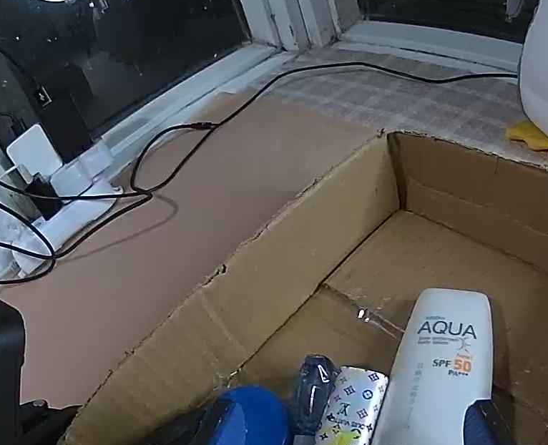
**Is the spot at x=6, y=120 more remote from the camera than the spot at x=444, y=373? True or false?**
true

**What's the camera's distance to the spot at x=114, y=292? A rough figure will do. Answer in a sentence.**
The range from the camera to the spot at x=114, y=292 is 33 cm.

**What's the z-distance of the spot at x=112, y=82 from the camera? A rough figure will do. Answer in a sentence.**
The spot at x=112, y=82 is at a depth of 51 cm.

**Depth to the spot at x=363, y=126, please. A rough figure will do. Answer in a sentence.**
The range from the camera to the spot at x=363, y=126 is 39 cm.

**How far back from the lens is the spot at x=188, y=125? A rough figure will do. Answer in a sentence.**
Along the camera's viewing axis, the spot at x=188, y=125 is 49 cm out.

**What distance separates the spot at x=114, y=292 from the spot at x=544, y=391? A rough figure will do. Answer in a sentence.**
The direct distance between the spot at x=114, y=292 and the spot at x=544, y=391 works out to 30 cm.

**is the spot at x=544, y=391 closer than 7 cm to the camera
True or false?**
false

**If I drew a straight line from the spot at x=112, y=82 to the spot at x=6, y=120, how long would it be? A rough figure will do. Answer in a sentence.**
The distance from the spot at x=112, y=82 to the spot at x=6, y=120 is 15 cm.

